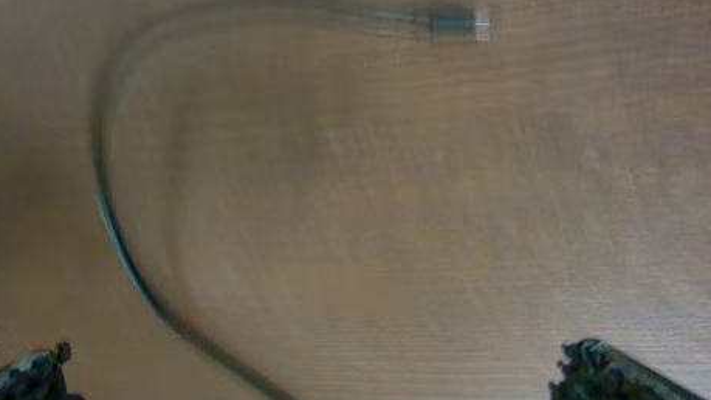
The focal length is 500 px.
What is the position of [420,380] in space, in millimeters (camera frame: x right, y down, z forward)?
(26, 73, 208)

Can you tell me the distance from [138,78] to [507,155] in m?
0.177

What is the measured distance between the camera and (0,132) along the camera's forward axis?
9.92 inches

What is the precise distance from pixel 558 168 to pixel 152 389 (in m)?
0.202

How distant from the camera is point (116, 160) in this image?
23.9 cm

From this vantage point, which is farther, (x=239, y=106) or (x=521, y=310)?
(x=239, y=106)

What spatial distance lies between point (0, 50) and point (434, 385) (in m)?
0.279

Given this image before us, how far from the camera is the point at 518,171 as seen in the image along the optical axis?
0.209m

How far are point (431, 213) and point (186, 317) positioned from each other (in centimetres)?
12.0

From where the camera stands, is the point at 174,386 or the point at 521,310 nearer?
the point at 521,310

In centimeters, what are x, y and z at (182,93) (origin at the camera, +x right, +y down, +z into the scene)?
(-8.4, -5.1, 23.6)

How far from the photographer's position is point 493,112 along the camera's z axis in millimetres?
212

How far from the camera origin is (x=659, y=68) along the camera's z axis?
0.668 ft

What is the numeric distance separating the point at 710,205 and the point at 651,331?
5.1 centimetres

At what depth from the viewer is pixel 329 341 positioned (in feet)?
0.705

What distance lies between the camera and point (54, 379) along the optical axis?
85 mm

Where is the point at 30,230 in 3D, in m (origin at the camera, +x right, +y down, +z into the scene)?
(-0.168, 0.016, 0.244)

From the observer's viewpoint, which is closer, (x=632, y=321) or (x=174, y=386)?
(x=632, y=321)

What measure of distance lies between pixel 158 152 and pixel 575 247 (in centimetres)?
18.7

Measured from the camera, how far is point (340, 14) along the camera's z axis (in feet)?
0.741

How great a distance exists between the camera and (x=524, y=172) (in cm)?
20.8
